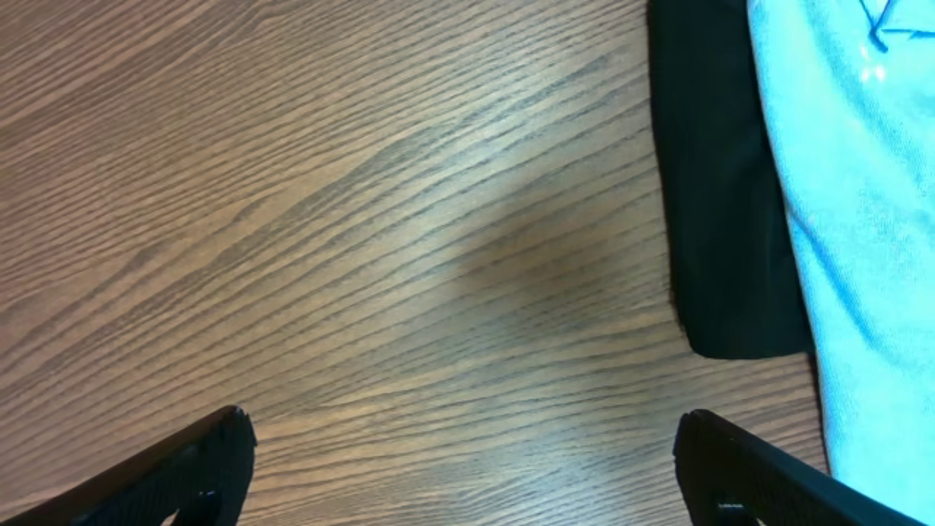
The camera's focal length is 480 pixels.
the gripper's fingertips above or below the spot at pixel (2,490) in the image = above
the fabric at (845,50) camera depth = 19.8 cm
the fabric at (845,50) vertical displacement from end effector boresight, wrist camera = 7.0 cm up
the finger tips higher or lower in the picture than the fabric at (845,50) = lower
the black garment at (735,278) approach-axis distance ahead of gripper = 12.5 cm
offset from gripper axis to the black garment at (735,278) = 12.6 cm right, 2.7 cm down
